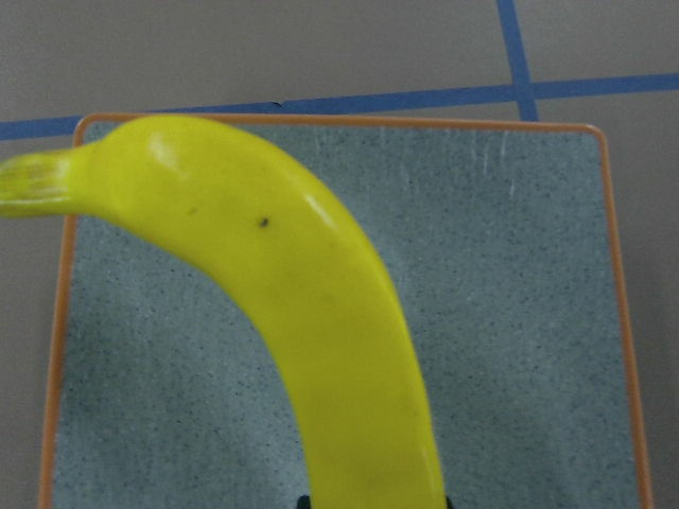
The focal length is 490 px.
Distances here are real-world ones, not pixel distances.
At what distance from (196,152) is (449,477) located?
151 mm

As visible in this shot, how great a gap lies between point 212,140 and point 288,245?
0.04 meters

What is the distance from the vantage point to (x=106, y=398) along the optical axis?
17.8cm

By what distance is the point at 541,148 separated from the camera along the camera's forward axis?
200 millimetres

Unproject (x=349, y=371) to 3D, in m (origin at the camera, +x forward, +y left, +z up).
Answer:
(0.116, -0.002, -0.027)

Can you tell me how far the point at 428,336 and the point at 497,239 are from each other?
49 millimetres

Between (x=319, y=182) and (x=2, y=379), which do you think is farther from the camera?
(x=2, y=379)

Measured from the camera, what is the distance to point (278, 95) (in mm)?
264

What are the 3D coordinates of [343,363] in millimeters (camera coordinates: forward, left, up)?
(116, -1, -25)

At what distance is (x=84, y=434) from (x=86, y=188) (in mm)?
94

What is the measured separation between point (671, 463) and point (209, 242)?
9.87 inches

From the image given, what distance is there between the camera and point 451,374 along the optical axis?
198mm

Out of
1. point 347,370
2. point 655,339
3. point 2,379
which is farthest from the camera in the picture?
point 655,339

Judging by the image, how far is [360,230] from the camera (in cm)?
12.5

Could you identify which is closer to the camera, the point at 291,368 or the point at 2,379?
the point at 291,368

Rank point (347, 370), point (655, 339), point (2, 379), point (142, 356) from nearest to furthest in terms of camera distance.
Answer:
1. point (347, 370)
2. point (142, 356)
3. point (2, 379)
4. point (655, 339)

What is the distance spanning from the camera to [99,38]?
265 millimetres

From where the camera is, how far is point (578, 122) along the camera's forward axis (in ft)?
0.89

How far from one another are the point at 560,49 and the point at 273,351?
0.839 ft

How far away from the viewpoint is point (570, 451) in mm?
188

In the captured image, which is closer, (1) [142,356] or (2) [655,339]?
(1) [142,356]

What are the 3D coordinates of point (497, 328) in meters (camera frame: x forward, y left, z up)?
(0.200, -0.064, -0.029)

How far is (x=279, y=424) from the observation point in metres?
0.18
